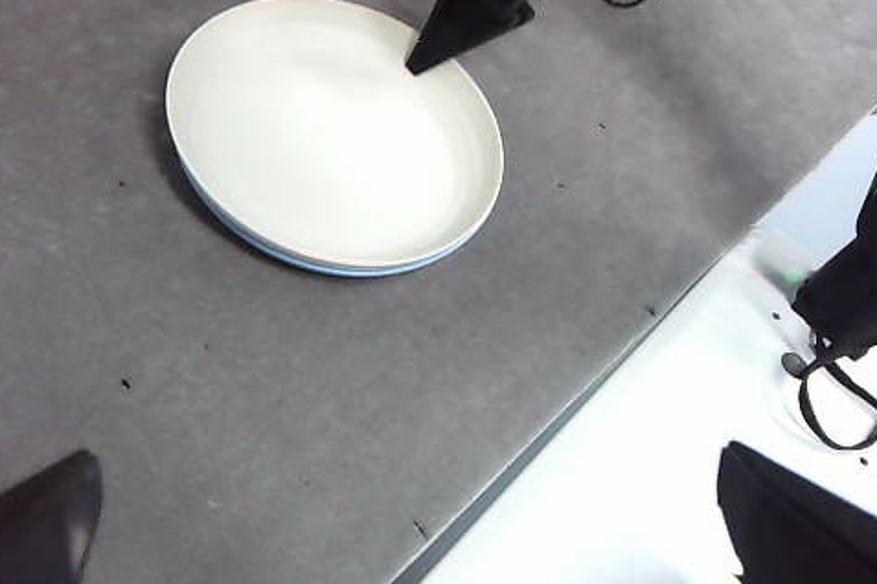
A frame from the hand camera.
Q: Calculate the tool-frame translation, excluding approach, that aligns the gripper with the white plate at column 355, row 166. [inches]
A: 1.4 inches to the left and 2.0 inches down
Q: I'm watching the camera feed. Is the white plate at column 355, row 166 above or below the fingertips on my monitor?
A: above
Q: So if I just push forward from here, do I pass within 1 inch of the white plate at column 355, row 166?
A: nope
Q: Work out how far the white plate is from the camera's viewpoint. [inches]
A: 20.4 inches
